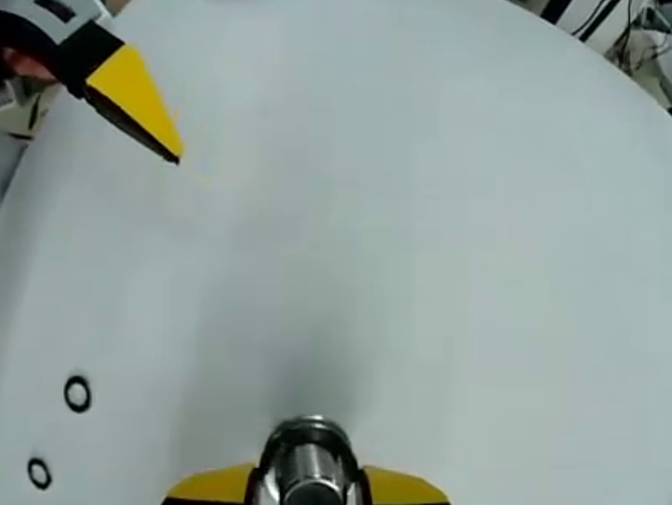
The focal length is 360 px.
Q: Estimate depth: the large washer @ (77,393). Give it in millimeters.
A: 132 mm
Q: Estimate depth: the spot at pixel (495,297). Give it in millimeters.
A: 171 mm
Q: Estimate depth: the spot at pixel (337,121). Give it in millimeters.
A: 192 mm
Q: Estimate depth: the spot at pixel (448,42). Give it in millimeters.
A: 232 mm
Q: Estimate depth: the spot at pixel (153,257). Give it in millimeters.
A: 157 mm
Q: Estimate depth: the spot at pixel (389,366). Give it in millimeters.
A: 154 mm
